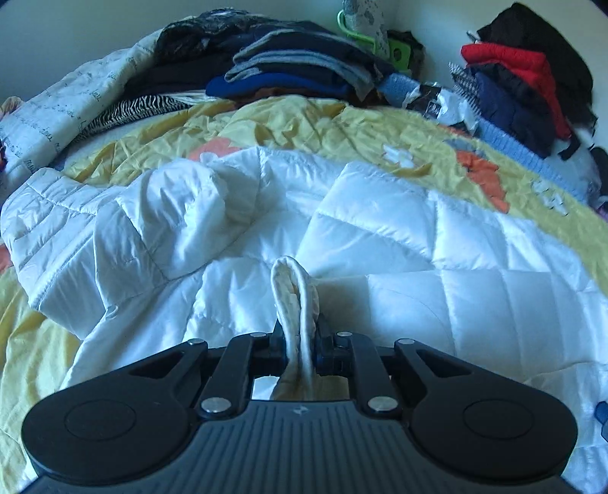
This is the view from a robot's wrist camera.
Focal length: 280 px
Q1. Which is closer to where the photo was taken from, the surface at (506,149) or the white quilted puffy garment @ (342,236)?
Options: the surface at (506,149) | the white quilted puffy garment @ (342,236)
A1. the white quilted puffy garment @ (342,236)

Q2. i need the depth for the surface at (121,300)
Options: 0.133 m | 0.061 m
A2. 0.133 m

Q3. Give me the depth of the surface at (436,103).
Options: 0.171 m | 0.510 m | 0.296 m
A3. 0.510 m

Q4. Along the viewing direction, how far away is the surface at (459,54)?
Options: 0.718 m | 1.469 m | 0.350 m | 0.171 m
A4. 1.469 m

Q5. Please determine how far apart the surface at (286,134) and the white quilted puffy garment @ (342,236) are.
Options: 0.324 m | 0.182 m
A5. 0.182 m

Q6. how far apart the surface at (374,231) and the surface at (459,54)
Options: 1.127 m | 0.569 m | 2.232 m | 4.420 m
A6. 2.232 m

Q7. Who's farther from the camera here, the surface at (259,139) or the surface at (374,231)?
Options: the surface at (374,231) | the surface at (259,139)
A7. the surface at (259,139)

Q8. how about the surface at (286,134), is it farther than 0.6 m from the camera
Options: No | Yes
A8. No

